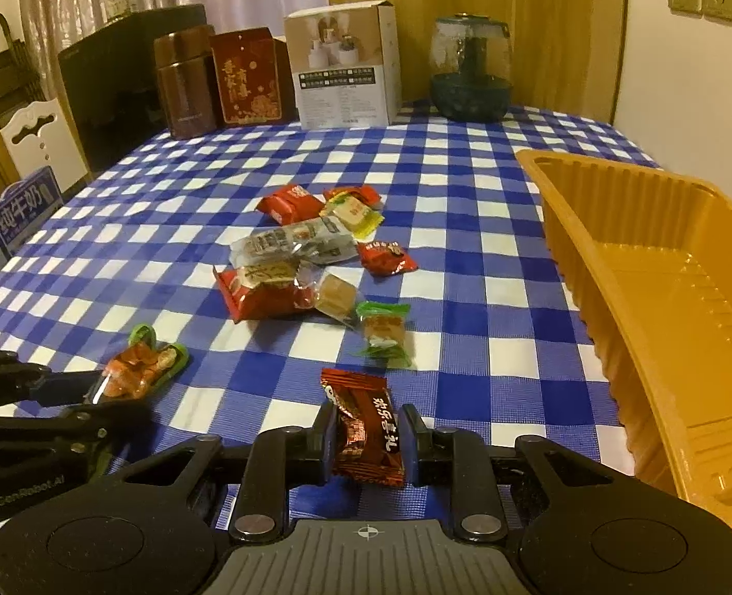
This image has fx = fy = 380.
The estimated depth of the surface at column 361, row 157 from the camera is 42.6 cm.
The estimated depth of the surface at column 86, row 95 from the camera is 69.0 cm.
The estimated depth of the surface at column 196, row 41 from the camera is 48.3 cm.
The estimated depth of the surface at column 427, row 310 from the camera is 23.2 cm.
The estimated depth of the surface at column 444, row 134 from the camera is 47.5 cm.
The estimated depth of the surface at column 326, row 82 from the camera is 48.2 cm.
